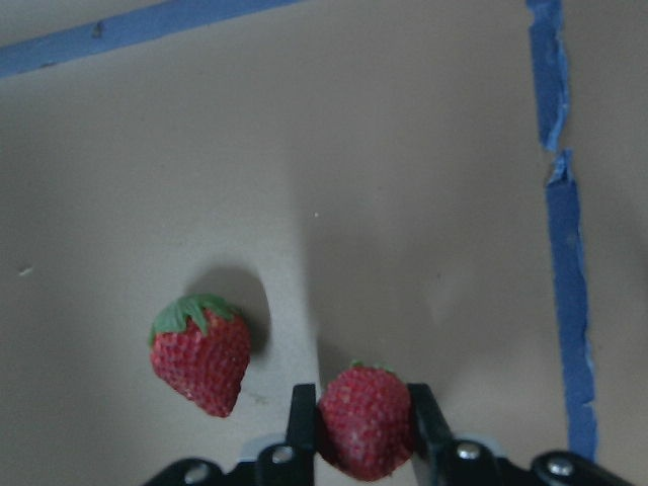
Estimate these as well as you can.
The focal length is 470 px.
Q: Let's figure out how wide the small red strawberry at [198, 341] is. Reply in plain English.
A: I'd say 3.2 cm.
